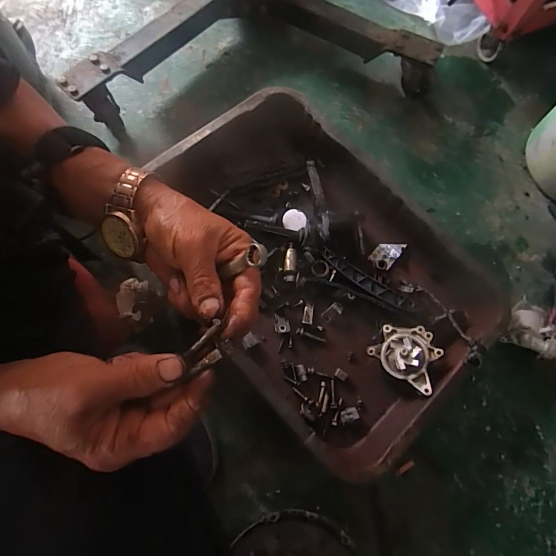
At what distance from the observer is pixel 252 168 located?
735mm

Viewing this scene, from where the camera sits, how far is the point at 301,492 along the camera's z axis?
605 mm

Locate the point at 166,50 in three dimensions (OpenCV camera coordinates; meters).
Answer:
(-0.236, -0.482, 0.748)

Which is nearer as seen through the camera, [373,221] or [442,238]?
[442,238]

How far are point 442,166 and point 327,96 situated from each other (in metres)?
0.304

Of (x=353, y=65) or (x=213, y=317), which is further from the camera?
(x=353, y=65)

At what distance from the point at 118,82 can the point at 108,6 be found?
0.744 feet

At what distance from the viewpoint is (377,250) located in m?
0.718

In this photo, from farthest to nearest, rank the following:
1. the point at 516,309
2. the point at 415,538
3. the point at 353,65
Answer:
the point at 353,65, the point at 516,309, the point at 415,538

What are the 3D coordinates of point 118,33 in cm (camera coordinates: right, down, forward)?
(-37.1, -56.9, 82.3)

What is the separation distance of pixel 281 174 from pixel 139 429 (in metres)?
0.618

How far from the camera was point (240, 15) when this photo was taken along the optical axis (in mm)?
791

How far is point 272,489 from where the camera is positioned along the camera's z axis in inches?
23.77

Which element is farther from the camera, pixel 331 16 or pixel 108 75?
pixel 331 16

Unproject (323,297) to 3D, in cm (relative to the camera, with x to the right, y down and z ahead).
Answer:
(8.8, 3.7, 68.3)

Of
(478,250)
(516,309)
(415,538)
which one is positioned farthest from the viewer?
(478,250)

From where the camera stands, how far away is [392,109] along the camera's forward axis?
0.807m

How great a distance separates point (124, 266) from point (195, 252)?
0.506 metres

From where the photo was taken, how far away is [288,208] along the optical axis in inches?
28.60

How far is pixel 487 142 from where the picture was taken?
805 mm

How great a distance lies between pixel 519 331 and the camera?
63.3cm

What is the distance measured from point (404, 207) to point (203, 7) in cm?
60.6

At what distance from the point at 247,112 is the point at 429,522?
2.668ft
